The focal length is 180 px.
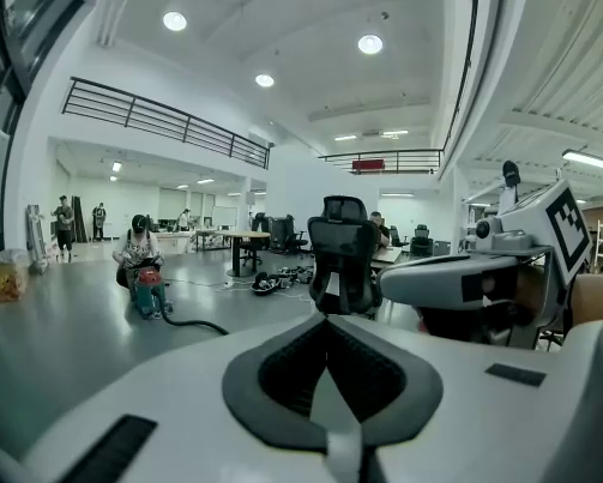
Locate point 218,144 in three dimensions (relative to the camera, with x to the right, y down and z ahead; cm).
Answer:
(-262.0, -293.5, 498.3)

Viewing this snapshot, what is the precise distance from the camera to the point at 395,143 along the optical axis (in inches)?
303.62

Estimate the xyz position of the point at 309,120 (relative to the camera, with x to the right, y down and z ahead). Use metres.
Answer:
(0.283, -5.649, 7.432)

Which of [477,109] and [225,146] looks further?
[225,146]

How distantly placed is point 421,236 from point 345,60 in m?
6.249

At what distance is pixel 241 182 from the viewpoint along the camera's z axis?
6132mm

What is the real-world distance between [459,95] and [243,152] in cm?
641.1

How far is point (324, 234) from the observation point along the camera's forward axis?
1.278 metres

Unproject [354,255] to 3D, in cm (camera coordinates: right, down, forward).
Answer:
(35.0, 10.0, 118.0)

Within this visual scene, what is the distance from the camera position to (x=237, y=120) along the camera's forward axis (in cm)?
534.5

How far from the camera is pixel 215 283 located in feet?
9.184

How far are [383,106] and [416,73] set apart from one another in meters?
2.137

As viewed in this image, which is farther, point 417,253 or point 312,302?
point 417,253

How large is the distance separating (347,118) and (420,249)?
6.463m

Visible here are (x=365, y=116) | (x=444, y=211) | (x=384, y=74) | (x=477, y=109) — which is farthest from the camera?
(x=365, y=116)

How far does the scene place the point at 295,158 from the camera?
5553mm

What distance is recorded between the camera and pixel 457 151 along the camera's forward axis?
93.38 inches

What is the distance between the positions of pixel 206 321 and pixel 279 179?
5133 mm

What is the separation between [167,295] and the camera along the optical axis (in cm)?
216.5

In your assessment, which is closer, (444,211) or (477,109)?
(477,109)

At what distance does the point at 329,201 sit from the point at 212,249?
5.209 meters

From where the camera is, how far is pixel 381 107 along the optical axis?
18.824ft

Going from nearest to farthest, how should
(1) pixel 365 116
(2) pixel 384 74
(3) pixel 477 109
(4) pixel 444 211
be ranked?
(3) pixel 477 109 → (2) pixel 384 74 → (4) pixel 444 211 → (1) pixel 365 116
